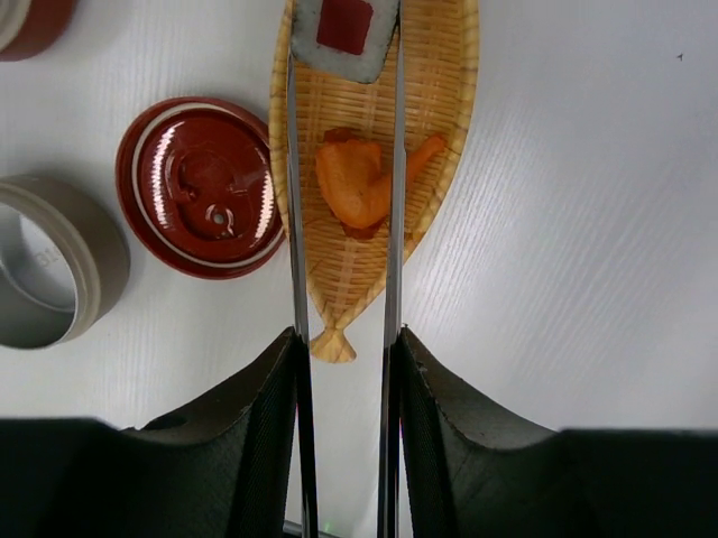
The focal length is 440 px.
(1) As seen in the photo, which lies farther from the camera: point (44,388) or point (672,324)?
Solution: point (44,388)
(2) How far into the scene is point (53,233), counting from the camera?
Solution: 26.1 centimetres
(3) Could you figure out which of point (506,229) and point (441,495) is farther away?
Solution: point (506,229)
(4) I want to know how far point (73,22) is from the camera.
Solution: 26.1 centimetres
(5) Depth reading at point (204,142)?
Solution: 27.4 centimetres
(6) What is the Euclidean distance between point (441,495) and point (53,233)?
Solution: 28.1 centimetres
